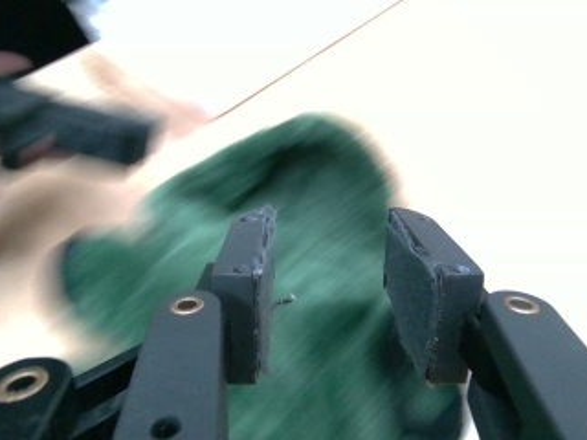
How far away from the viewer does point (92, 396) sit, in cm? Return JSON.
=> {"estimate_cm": 6.2}
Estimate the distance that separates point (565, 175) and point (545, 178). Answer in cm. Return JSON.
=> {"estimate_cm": 1.1}
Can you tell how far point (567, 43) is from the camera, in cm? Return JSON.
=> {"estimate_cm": 28.4}
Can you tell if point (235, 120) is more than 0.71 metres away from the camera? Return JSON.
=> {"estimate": false}
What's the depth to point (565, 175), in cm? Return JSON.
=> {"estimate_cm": 21.0}
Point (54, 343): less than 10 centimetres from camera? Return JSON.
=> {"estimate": false}
